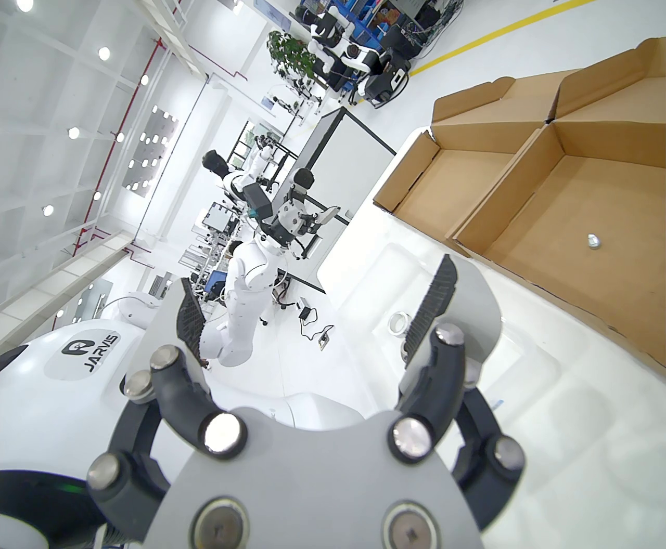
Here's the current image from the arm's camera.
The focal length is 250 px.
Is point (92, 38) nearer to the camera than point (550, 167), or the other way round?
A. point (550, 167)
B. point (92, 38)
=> A
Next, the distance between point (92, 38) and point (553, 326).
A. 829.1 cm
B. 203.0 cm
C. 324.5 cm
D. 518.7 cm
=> D
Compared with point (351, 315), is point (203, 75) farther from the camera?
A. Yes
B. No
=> A
